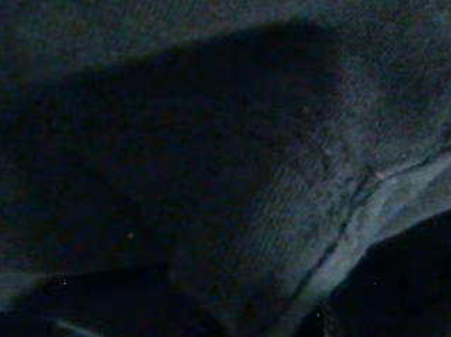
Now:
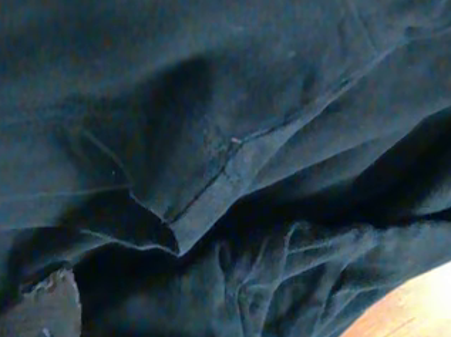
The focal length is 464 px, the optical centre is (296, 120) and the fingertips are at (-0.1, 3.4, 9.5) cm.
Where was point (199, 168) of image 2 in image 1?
[311, 225]
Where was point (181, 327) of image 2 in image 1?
out of view
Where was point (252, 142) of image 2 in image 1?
[394, 181]
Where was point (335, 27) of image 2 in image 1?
out of view
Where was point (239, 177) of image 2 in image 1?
[360, 240]
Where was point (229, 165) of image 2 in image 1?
[353, 221]
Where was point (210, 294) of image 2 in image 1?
out of view
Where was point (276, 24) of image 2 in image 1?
out of view
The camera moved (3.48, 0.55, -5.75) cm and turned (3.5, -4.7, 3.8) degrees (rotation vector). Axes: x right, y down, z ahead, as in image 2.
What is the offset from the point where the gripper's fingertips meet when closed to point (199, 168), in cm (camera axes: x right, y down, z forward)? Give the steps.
Match in image 1: (311, 225)
Lens distortion: small
With the camera's turn undone = (311, 225) rotated by (-3.5, 4.7, -3.8) degrees = (358, 254)
Parallax in x = 358 - 199 = 159 px
Pixels from centre = 358 - 296 = 62 px
Depth = (focal length * move right - pixels from centre * move ahead) / parallax = (464 * 3.48 - 62 * (-5.75)) / 159 = (1614.72 - (-356.5)) / 159 = 1971.22 / 159 = 12.4 cm
Right of the camera = (x - centre x) * depth / focal length = (199 - 296) * 12.4 / 464 = -2.6 cm
Down from the camera = (y - centre y) * depth / focal length = (168 - 120) * 12.4 / 464 = 1.3 cm
From the fingertips = (right, down, depth) - fingertips = (-2.6, 1.3, 12.4) - (-0.1, 3.4, 9.5) = (-2.5, -2.1, 2.9) cm
Would closing now pinch that exact spot? no
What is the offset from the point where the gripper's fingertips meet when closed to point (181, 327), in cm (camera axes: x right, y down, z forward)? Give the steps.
Match in image 1: out of view, so can't triangulate
Depth ≈ 14.5 cm
Right of the camera = (x - centre x) * depth / focal length = (181 - 296) * 14.5 / 464 = -3.6 cm
Down from the camera = (y - centre y) * depth / focal length = (327 - 120) * 14.5 / 464 = 6.5 cm
From the fingertips = (right, down, depth) - fingertips = (-3.6, 6.5, 14.5) - (-0.1, 3.4, 9.5) = (-3.5, 3.1, 5.0) cm
Would closing now pinch that exact spot? no
